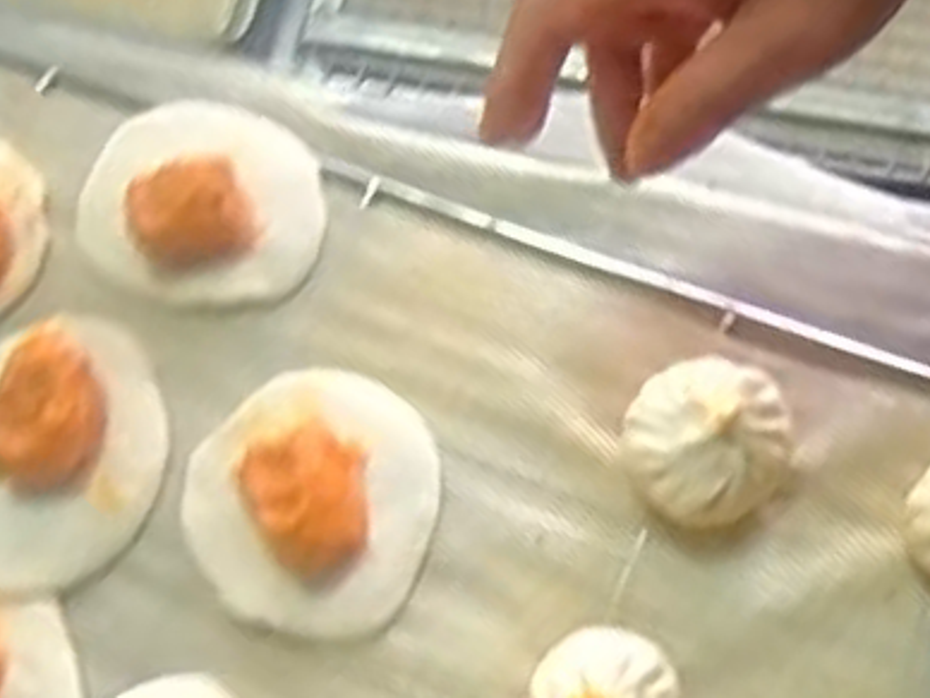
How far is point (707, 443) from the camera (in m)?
0.461
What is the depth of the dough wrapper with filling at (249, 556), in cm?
49.0
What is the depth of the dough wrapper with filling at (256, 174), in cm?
53.7
